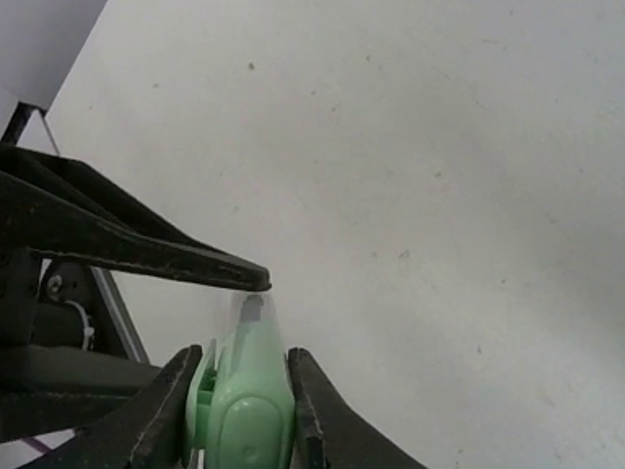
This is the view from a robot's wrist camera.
What's the as-the-crow-flies distance from the point at (x=12, y=337) to the point at (x=64, y=419)? Report lengths in centimetres. Just the number.
Answer: 5.3
closer to camera: the point at (x=422, y=131) or the point at (x=563, y=458)?
Answer: point at (x=563, y=458)
What distance is the point at (x=129, y=326) from the camera at? Report lengths in centimetres. Just the number.
Answer: 49.6
Between the point at (x=12, y=337) and the point at (x=440, y=399), which is at greater depth?
Answer: point at (x=440, y=399)
